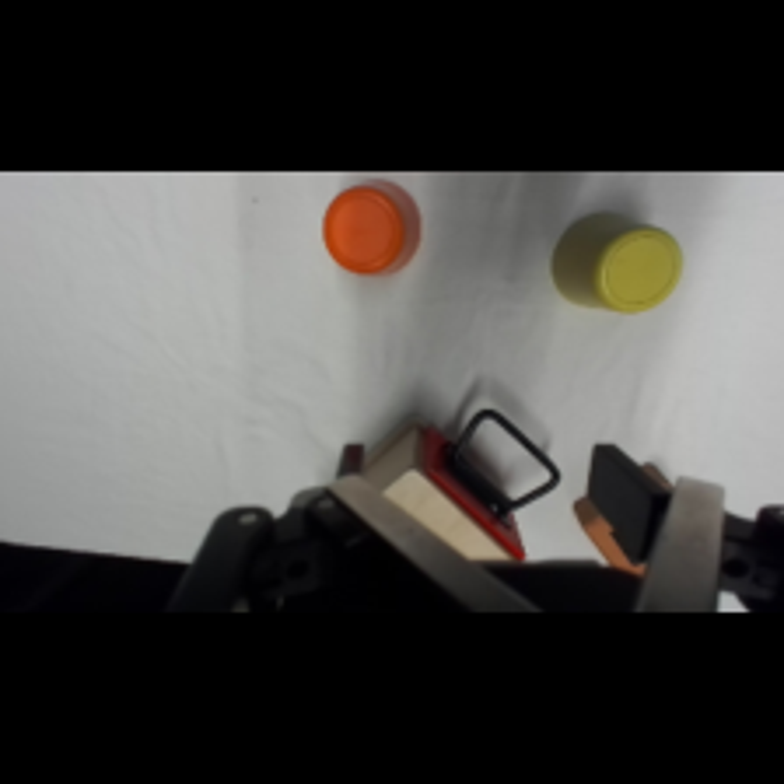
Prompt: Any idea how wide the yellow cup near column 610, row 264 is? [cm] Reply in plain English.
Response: 6 cm

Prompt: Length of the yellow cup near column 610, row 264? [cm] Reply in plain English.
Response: I make the yellow cup near column 610, row 264 about 10 cm.

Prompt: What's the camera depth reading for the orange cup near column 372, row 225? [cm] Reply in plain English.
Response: The depth is 30 cm.

